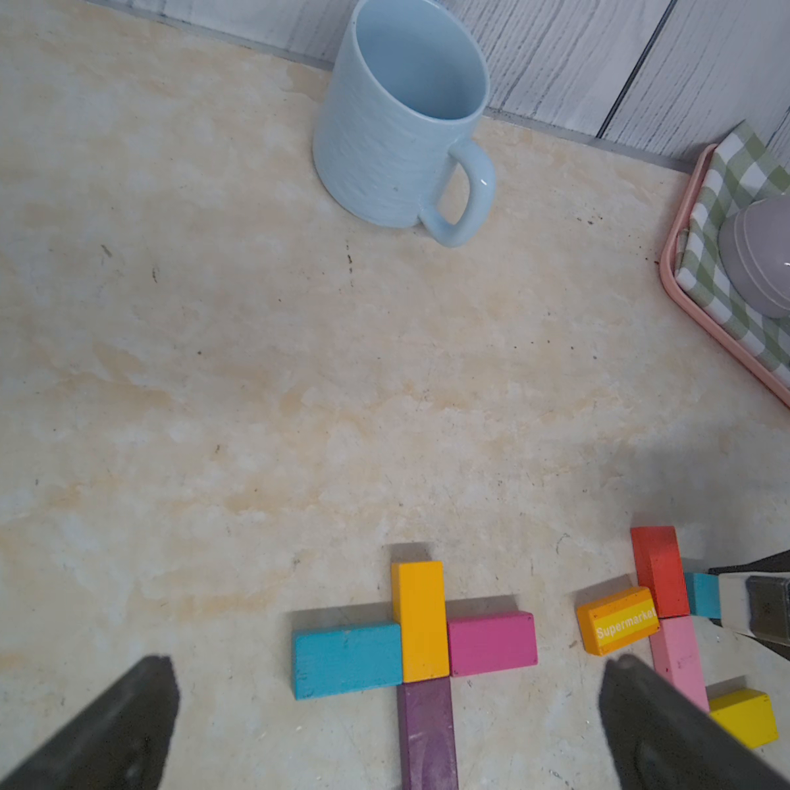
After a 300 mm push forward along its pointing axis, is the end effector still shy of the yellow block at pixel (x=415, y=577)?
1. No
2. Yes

1.

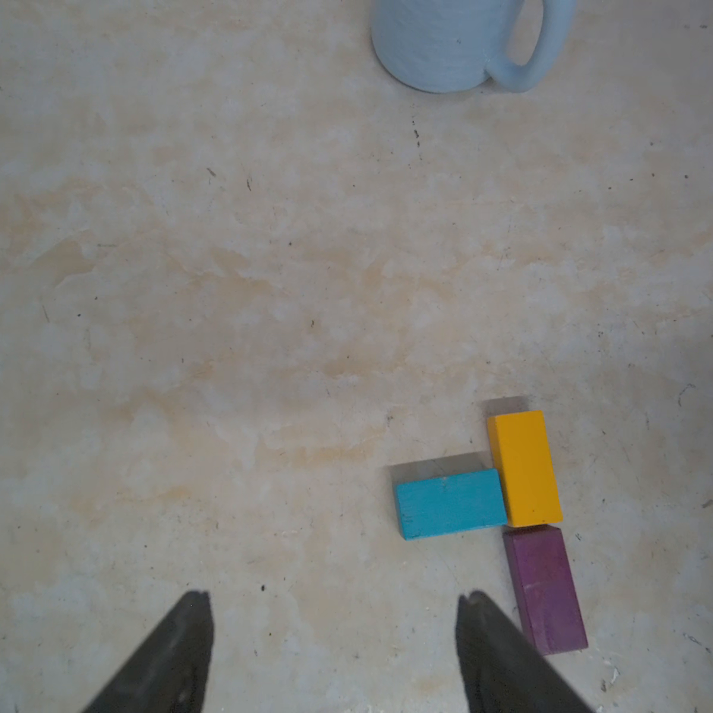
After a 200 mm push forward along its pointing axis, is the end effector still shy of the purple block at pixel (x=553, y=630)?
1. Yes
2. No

2.

